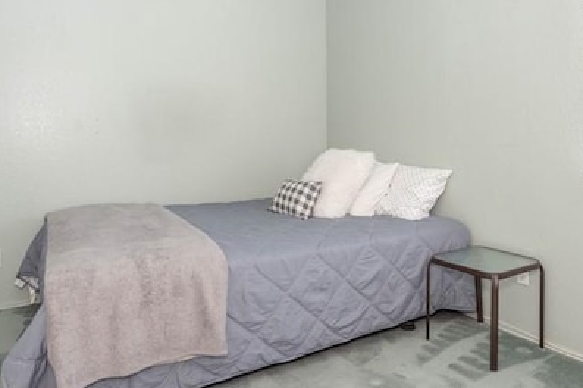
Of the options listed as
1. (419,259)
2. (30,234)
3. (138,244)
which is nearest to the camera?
(138,244)

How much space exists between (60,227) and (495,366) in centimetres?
224

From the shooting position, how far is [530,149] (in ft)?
7.80

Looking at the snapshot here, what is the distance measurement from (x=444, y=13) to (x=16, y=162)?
2923mm

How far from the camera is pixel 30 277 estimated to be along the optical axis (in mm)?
2927

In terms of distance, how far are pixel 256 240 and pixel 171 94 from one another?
1.69 m

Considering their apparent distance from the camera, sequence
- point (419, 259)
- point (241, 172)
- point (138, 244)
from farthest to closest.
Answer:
point (241, 172) > point (419, 259) > point (138, 244)

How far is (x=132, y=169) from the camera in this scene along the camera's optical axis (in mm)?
3465

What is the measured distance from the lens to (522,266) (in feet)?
7.38

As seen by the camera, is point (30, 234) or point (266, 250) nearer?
point (266, 250)

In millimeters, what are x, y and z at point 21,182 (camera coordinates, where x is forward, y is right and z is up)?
(3146, -1746, 86)

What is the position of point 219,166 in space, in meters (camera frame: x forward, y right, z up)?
(3.80, -0.58, 0.23)

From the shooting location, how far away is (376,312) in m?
2.45

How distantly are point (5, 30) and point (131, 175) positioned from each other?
1217 millimetres

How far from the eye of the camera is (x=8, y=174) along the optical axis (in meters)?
3.11

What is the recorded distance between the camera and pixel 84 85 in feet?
10.6

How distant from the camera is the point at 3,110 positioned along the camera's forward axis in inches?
120

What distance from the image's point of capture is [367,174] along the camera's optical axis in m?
3.14

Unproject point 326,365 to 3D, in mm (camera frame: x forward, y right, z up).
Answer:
(2268, 173, -795)

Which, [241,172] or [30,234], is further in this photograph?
[241,172]

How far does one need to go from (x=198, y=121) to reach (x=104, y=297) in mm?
2077

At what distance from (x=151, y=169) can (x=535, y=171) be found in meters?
2.60

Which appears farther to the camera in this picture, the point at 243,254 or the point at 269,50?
the point at 269,50
